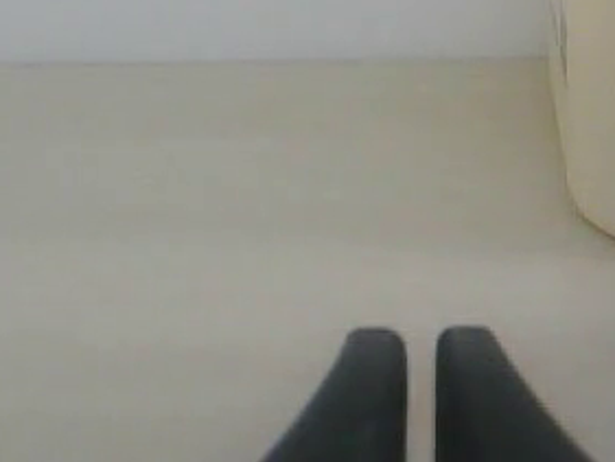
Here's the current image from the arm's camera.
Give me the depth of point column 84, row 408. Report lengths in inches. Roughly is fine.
15 inches

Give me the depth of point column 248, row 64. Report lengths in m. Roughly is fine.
0.65 meters

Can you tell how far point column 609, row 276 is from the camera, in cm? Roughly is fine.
44 centimeters

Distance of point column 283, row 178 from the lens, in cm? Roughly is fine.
52 centimeters

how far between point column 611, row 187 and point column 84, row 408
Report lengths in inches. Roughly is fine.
9 inches

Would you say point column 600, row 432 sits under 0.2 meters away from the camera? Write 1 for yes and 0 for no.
0

